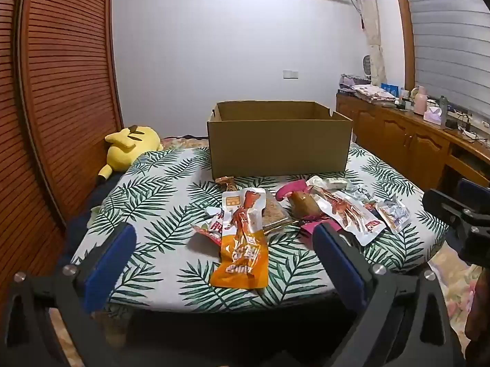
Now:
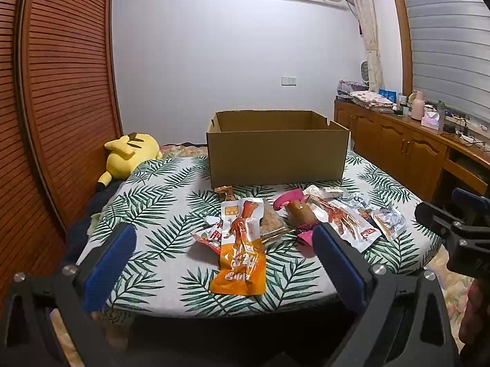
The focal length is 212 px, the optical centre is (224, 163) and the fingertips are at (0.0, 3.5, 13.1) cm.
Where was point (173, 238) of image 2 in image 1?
[172, 230]
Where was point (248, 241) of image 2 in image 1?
[250, 233]
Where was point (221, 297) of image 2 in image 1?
[221, 291]
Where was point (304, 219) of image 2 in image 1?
[307, 211]
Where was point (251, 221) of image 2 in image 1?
[253, 211]
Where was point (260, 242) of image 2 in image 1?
[262, 233]
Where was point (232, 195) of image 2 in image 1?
[233, 186]
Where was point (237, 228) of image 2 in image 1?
[238, 219]
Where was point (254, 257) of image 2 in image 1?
[256, 249]
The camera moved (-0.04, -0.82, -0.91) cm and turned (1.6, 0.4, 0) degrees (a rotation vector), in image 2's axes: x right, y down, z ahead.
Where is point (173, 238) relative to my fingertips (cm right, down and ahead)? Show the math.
Same point in image 1: (172, 230)
Lens distortion: small
Corrected for the turn = (172, 230) rotated by (-1.6, -0.4, 0) degrees = (170, 237)
Shift in x = 170 - 173 = -3 px, too small to triangulate
Depth by eye ~ 31.1 cm
Right of the camera ~ -8.1 cm
Down from the camera ~ 11.8 cm
From the fingertips = (right, down, depth) - fingertips = (-8.1, 11.8, 31.1) - (0.0, 3.5, 13.1) = (-8.1, 8.3, 18.0) cm
Would the fingertips close on that exact spot? no
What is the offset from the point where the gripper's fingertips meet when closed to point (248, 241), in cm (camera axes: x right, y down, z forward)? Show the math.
Same point in image 1: (250, 233)
Lens distortion: small
Corrected for the turn = (250, 233) rotated by (-1.6, -0.4, 0) degrees = (249, 240)
Shift in x = 249 - 248 = 1 px, too small to triangulate
Depth by eye ~ 26.6 cm
Right of the camera ~ 3.1 cm
Down from the camera ~ 10.4 cm
From the fingertips = (right, down, depth) - fingertips = (3.1, 10.4, 26.6) - (0.0, 3.5, 13.1) = (3.1, 6.9, 13.5) cm
Would the fingertips close on that exact spot? no
